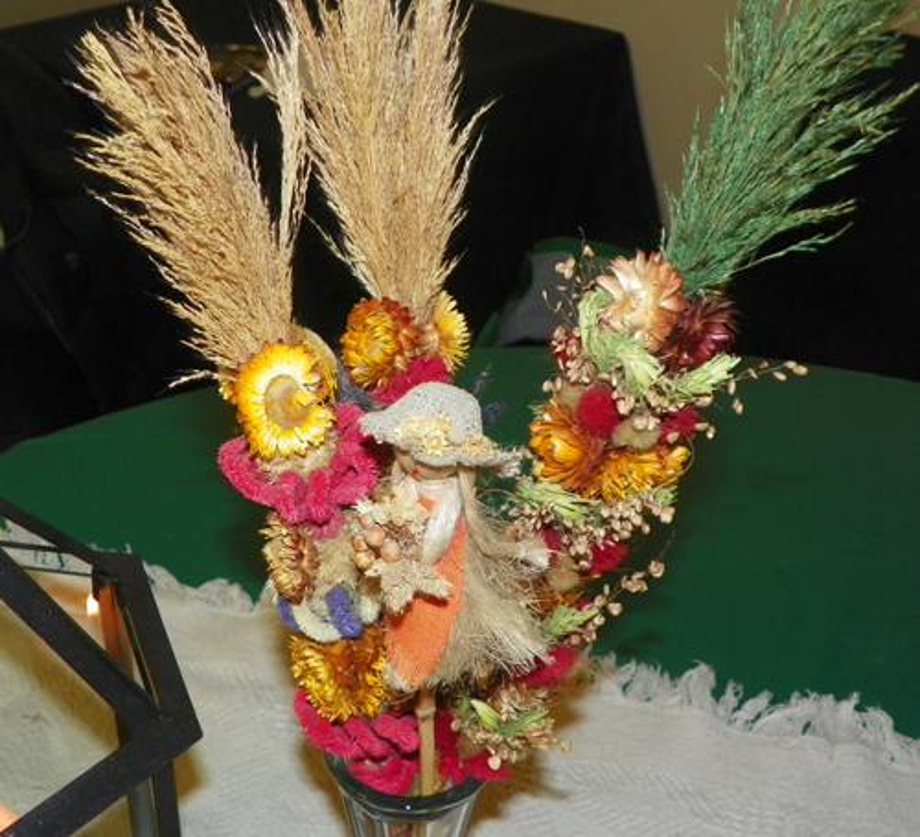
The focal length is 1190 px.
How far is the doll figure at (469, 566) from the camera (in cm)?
55.9
